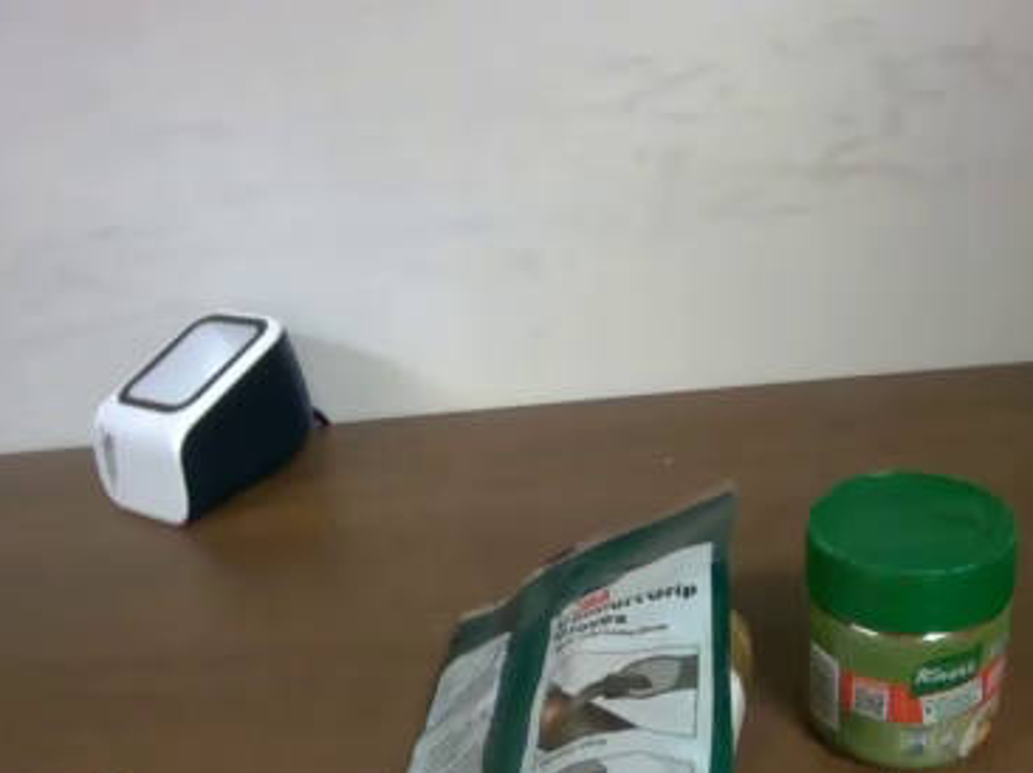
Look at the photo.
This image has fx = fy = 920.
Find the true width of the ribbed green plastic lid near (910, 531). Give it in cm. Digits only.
6.1
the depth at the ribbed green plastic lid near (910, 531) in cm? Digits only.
28.7
